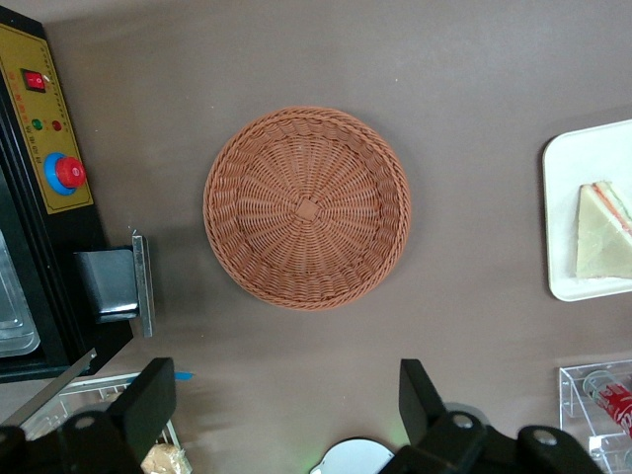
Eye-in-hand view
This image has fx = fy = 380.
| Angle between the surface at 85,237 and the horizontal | 86 deg |
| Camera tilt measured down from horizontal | 74 deg |
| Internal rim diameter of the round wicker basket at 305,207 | 274 mm |
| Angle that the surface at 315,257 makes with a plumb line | 89 deg |
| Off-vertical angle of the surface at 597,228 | 19 deg |
